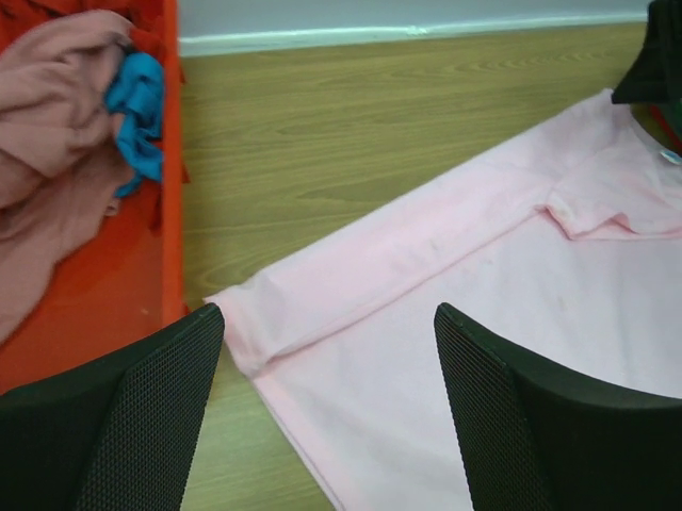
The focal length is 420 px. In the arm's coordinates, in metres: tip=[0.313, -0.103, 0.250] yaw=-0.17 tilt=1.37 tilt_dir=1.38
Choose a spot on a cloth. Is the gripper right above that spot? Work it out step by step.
Cloth: pixel (548, 236)
Spot straight below the gripper: (312, 410)
Offset right in the image: about 0.250 m
Offset up in the image: about 0.181 m
Image right, in the arm's axes = (cos(yaw), sin(yaw)) = (cos(-0.17), sin(-0.17)) = (0.986, -0.169)
Image up, in the arm's axes = (-sin(yaw), cos(yaw)) = (0.169, 0.986)
Move = offset right * image right + offset up * image up = 0.250 * (0.986, -0.169) + 0.181 * (0.169, 0.986) = (0.277, 0.136) m
Goal = tip + move = (0.313, -0.103) + (0.277, 0.136) = (0.590, 0.033) m
Distance to move = sqrt(0.277^2 + 0.136^2) = 0.309 m
Lined up (within 0.02 m)? 0.309 >= 0.02, so no
